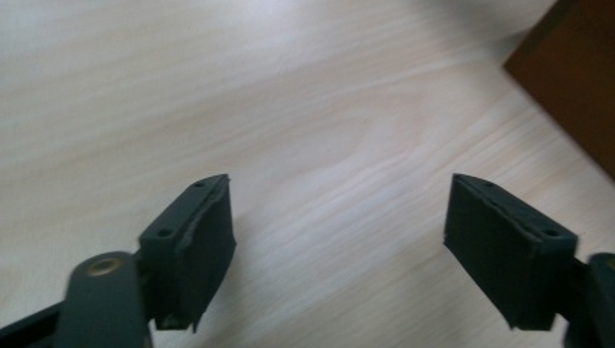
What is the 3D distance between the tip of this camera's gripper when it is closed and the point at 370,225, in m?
0.020

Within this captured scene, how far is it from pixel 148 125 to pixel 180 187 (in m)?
0.033

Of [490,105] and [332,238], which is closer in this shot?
[332,238]

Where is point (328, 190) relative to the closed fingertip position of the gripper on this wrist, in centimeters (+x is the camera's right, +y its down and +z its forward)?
(-0.1, -0.1, 1.3)

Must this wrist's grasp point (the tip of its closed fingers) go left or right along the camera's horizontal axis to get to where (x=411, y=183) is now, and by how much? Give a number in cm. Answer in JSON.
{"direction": "right", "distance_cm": 3.3}

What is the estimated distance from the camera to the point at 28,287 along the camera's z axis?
10.4 centimetres

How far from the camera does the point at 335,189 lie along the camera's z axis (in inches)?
4.98

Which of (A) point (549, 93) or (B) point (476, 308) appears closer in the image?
(B) point (476, 308)

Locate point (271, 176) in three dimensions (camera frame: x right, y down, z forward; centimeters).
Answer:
(-1.4, 0.1, 12.7)

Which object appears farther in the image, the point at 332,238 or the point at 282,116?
the point at 282,116

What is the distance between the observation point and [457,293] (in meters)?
0.112

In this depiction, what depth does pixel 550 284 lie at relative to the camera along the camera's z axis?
0.065m

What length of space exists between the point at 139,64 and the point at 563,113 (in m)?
0.196

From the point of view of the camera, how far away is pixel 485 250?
0.079 metres

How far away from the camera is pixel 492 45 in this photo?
167 mm

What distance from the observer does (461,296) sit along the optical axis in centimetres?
11.2

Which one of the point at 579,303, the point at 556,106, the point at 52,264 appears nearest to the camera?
the point at 579,303

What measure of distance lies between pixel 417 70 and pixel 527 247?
0.113 m

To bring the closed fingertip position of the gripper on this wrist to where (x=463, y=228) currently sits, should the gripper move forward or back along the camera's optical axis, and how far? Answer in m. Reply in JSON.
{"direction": "back", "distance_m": 0.025}

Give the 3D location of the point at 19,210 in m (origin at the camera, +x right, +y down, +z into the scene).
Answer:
(-0.106, 0.013, 0.115)

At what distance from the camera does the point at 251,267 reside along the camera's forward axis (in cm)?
11.2

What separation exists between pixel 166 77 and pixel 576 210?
0.186m

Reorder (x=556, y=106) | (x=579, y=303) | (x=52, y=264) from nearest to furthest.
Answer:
(x=579, y=303) → (x=52, y=264) → (x=556, y=106)

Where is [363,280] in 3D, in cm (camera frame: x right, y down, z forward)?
(2.0, 3.8, 11.2)

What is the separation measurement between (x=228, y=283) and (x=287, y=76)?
3.75 inches

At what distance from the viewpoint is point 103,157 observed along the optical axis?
126 millimetres

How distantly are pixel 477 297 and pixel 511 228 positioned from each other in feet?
0.178
